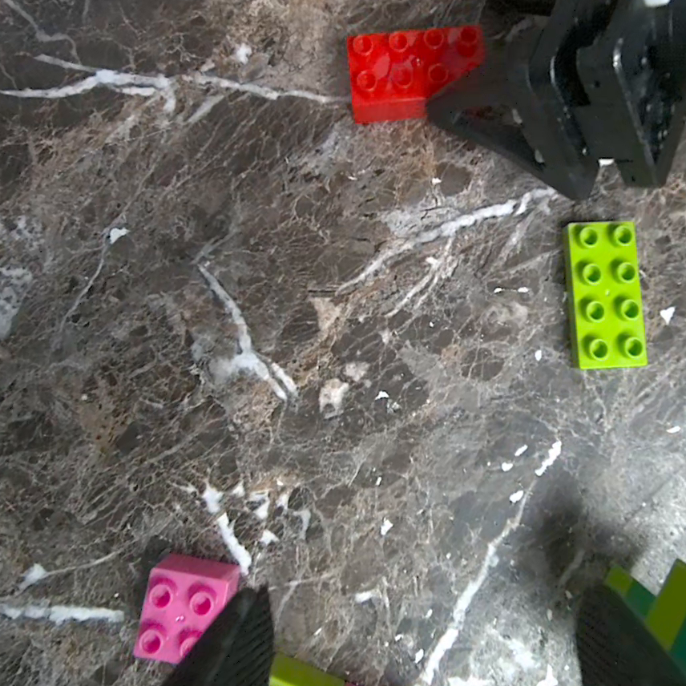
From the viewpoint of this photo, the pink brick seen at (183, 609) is 21.4 cm away.
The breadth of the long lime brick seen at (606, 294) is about 3.5 cm.
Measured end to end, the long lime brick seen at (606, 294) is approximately 6.4 cm.
